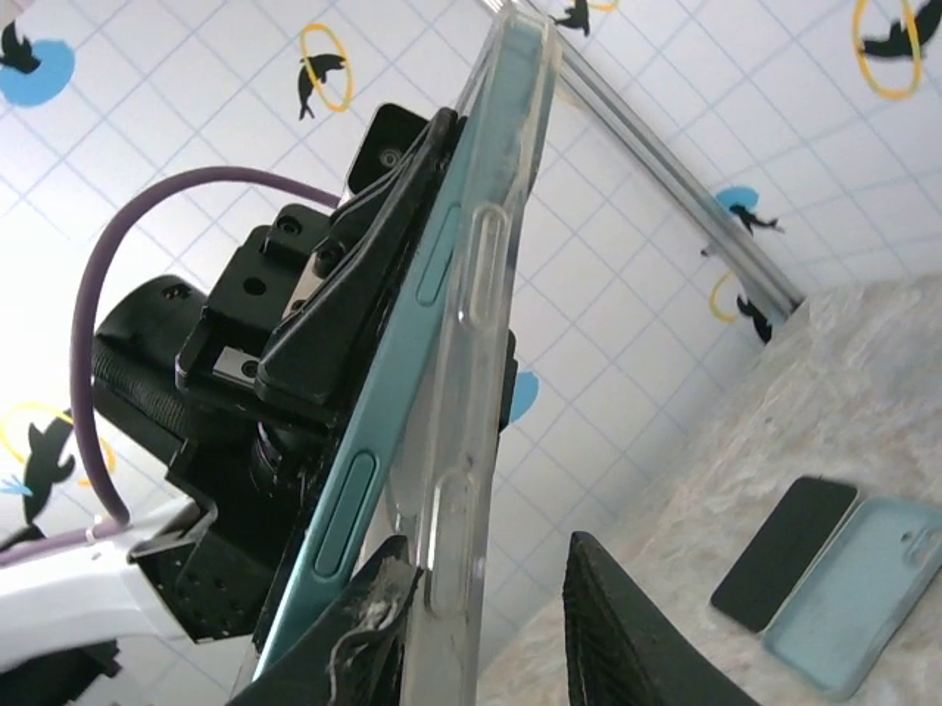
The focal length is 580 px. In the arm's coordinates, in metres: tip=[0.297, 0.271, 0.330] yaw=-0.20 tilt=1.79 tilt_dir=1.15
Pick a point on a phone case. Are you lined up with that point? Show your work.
Phone case: at (479, 339)
Where the gripper would land if lowered straight down: (489, 564)
Gap right in the picture ≈ 0.024 m
Gap up in the picture ≈ 0.012 m
Picture right, in the arm's axes = (cos(yaw), sin(yaw)) = (cos(-0.20), sin(-0.20)) = (0.980, -0.199)
Picture up, in the arm's axes = (-sin(yaw), cos(yaw)) = (0.199, 0.980)
Move = gap right * picture right + gap up * picture up = 0.024 * (0.980, -0.199) + 0.012 * (0.199, 0.980) = (0.026, 0.007) m
Goal = tip + move = (0.297, 0.271) + (0.026, 0.007) = (0.323, 0.278) m
Distance to move = sqrt(0.026^2 + 0.007^2) = 0.027 m
Lined up (within 0.02 m)? 0.027 >= 0.02, so no
